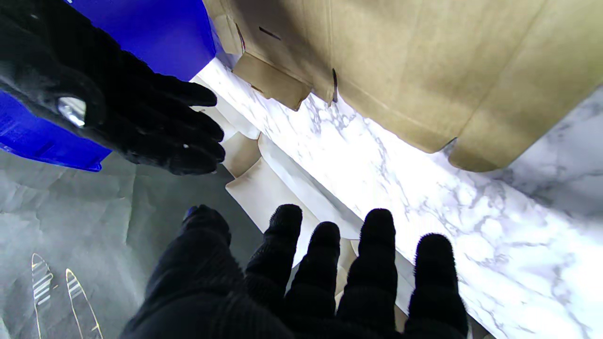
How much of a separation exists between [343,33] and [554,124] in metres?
0.12

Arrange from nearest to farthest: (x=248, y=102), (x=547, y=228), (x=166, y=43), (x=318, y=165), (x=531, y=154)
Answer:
(x=531, y=154)
(x=547, y=228)
(x=166, y=43)
(x=318, y=165)
(x=248, y=102)

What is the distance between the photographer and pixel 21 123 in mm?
234

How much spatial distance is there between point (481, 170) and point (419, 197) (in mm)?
86

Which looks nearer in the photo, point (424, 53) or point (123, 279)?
point (424, 53)

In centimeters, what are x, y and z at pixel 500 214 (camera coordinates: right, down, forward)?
(14.1, 2.4, 17.6)

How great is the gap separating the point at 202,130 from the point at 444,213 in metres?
0.22

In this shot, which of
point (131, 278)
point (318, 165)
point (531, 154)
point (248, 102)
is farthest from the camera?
point (131, 278)

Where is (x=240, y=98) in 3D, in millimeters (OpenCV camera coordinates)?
(-102, -152, 478)

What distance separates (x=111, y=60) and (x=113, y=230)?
65.2 centimetres

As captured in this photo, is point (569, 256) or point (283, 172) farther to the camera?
point (283, 172)

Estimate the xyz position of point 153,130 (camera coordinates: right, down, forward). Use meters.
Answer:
(-0.102, -0.036, 0.185)

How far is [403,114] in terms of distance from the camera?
6.85 inches

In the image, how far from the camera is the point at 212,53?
1.255 feet

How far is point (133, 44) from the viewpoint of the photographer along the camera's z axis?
266mm

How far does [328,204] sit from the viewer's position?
70.2 cm

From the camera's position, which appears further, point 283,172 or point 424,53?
point 283,172

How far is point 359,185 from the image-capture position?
1.117 feet

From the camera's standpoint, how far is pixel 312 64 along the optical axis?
218mm

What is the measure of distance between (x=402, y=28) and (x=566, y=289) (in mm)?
209

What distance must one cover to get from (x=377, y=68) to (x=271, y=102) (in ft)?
0.75

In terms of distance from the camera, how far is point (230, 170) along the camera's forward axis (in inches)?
31.10

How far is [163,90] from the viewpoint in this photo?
8.28 inches
